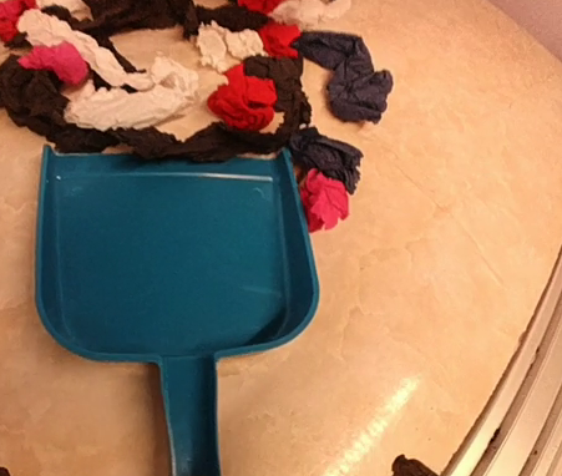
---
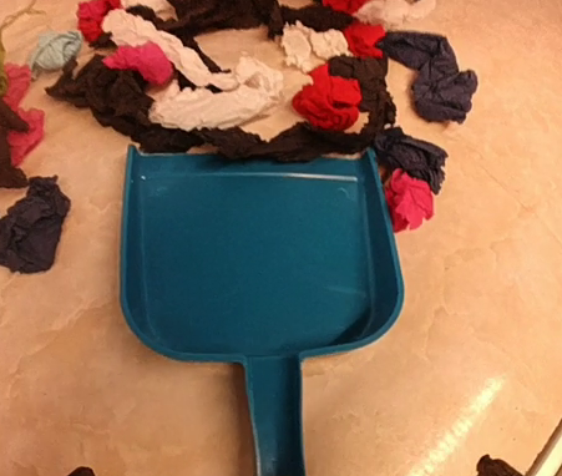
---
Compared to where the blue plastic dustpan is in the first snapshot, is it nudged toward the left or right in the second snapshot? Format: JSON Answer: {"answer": "right"}
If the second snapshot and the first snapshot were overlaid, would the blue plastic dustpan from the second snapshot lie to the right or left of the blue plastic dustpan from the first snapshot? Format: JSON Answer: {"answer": "right"}
